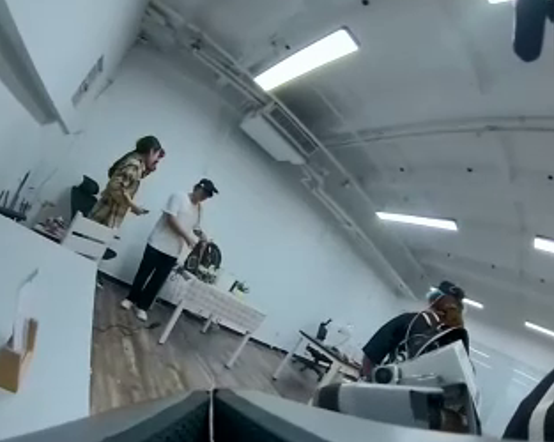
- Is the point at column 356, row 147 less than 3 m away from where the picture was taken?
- Nope.
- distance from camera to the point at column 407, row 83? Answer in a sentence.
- It's 2.53 m away.
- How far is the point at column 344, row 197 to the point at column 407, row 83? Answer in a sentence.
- That's roughly 2.50 m.
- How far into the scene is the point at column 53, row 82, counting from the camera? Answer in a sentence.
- That's 1.35 m.
